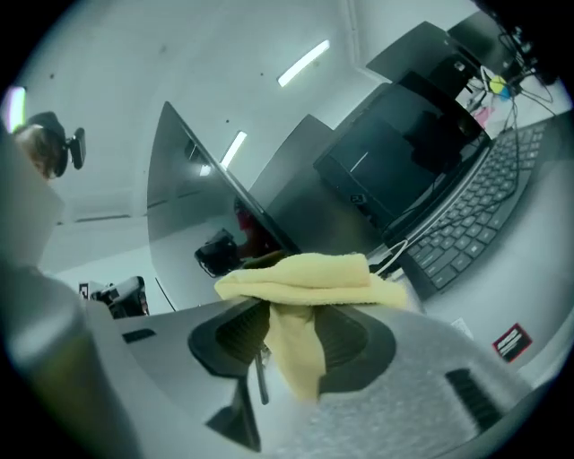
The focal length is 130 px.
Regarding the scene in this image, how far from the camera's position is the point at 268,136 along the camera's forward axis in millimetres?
3075

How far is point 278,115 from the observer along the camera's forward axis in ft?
8.791

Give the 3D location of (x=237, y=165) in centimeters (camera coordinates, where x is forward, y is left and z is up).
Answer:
(328.4, 133.6, 157.0)

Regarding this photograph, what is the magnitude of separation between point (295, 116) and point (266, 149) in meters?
1.153

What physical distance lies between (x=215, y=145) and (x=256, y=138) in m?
0.993

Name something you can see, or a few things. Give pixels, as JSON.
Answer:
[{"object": "monitor", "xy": [207, 197]}, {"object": "cloth", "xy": [305, 274]}]

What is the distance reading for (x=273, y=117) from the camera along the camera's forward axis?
8.839ft

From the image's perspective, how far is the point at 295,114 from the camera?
112.49 inches

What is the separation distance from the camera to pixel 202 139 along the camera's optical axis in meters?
2.146

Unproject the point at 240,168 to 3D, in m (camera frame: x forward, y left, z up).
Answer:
(3.432, 1.285, 1.552)

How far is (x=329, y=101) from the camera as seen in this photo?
2.501 metres

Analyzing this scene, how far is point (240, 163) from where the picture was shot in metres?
3.308

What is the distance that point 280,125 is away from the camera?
116.71 inches
